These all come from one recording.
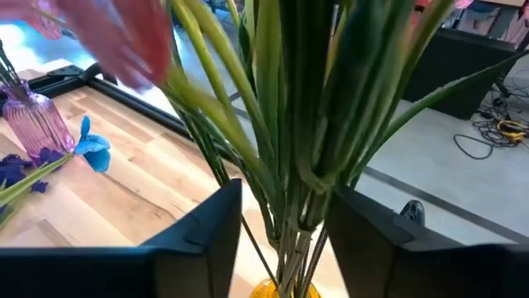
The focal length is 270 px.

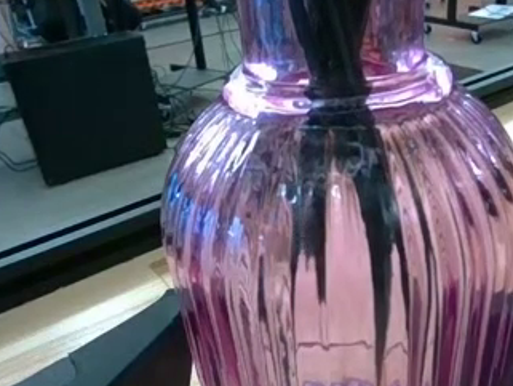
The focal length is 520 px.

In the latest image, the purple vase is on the right.
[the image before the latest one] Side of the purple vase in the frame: left.
